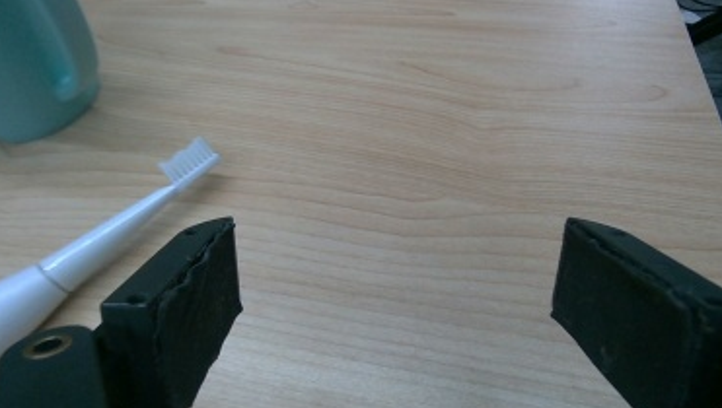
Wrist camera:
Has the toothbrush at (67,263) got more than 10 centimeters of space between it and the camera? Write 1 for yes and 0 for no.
1
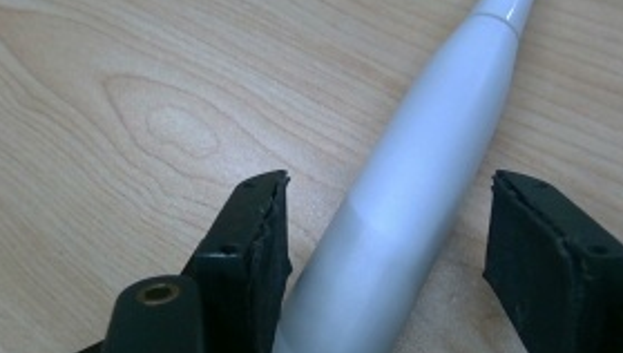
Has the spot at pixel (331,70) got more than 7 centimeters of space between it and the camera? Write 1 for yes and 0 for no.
1
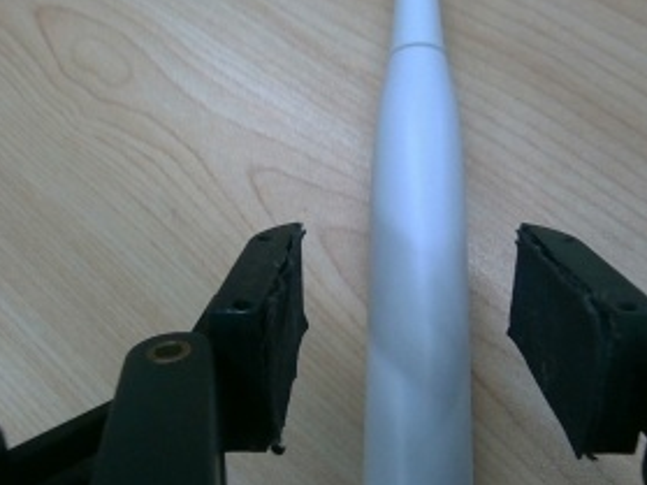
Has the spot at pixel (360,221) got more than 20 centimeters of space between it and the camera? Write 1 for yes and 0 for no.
0
